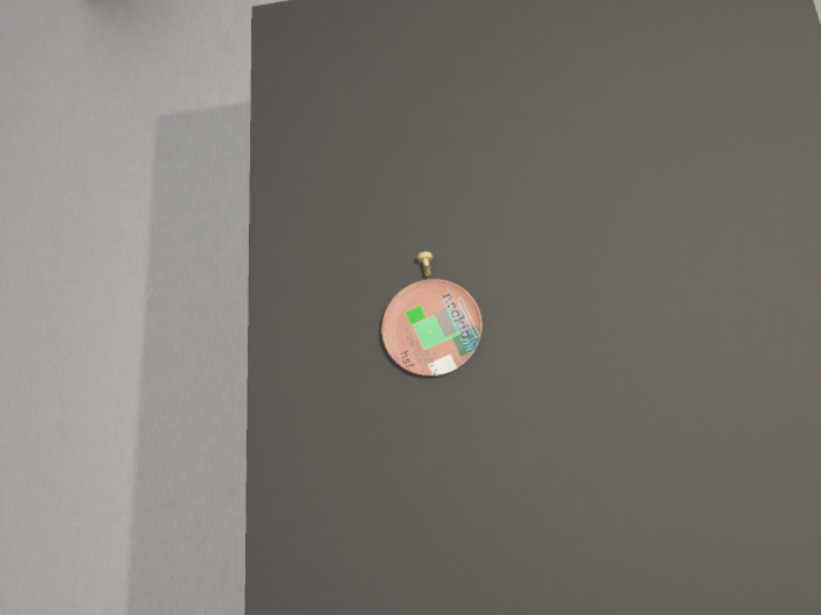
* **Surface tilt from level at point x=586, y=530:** 0 deg
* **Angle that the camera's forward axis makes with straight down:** 21 deg
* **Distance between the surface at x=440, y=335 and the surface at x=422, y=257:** 11 cm
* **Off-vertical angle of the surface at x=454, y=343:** 90 deg
